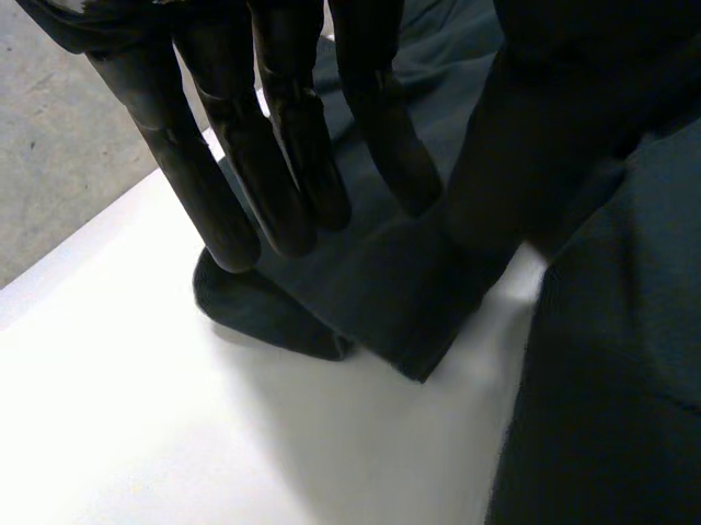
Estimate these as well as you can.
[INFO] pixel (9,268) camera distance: 0.496 m
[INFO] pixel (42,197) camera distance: 0.500 m
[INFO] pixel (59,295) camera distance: 0.417 m
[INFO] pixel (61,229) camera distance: 0.518 m
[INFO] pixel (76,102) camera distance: 0.497 m
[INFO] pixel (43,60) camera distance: 0.471 m
